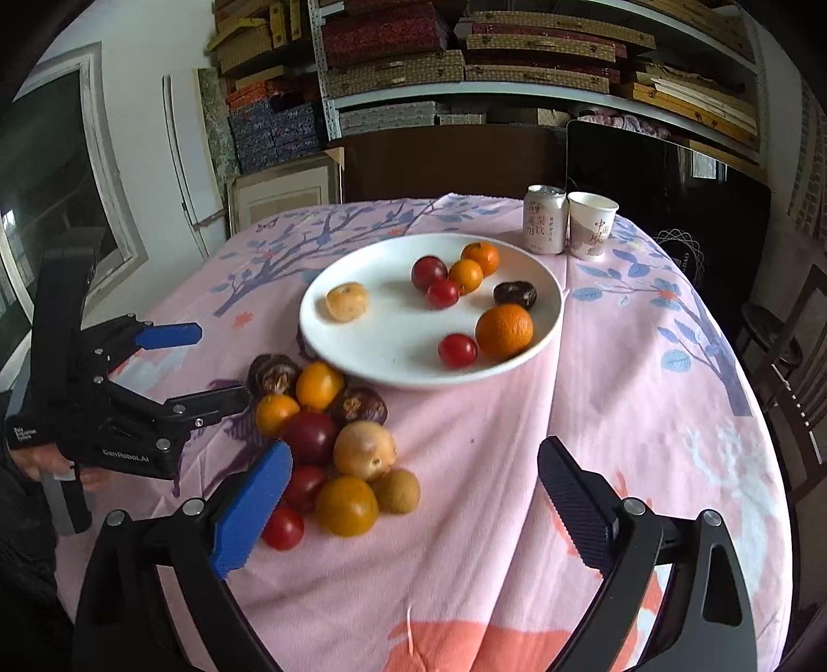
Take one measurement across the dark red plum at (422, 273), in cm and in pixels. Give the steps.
Real size ≈ 3.9 cm
Edges: (412, 281), (442, 261)
Size in the image = √((442 - 412)² + (281 - 261)²) = 36 px
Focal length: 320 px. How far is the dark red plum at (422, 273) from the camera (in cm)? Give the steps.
Depth = focal length · real size / size in the image = 320 · 3.9 / 36 = 34.7 cm
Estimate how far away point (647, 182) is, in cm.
76.0
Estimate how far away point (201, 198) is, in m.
1.15
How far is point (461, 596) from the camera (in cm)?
13.5
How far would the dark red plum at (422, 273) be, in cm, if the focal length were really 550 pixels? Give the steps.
Depth = focal length · real size / size in the image = 550 · 3.9 / 36 = 59.6 cm
